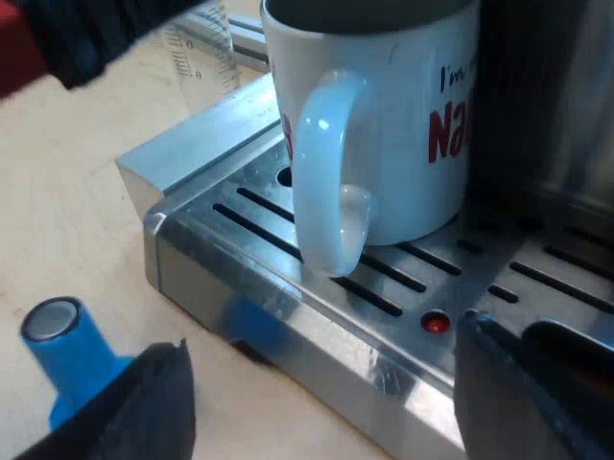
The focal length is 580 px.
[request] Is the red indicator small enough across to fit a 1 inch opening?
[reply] Yes.
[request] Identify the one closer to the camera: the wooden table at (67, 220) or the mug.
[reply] The mug.
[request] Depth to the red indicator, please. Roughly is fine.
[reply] 9 inches.
